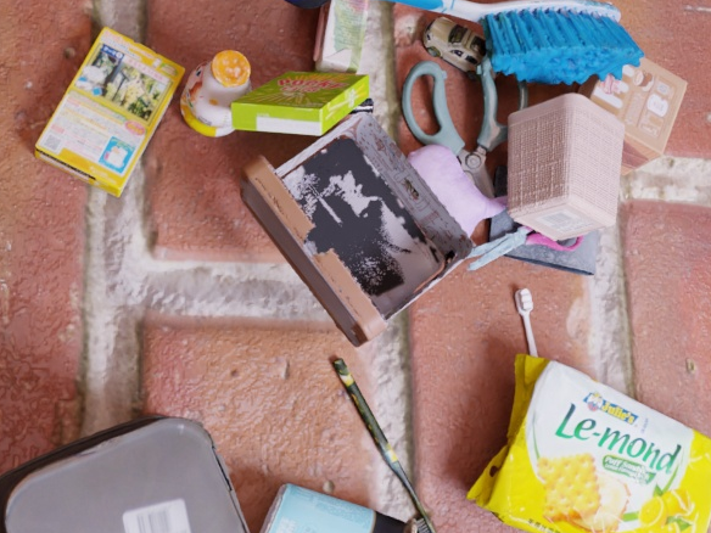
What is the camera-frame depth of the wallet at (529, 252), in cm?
115.2
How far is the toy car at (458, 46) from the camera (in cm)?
116.8
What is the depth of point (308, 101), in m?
1.018
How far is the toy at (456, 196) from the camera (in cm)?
111.3
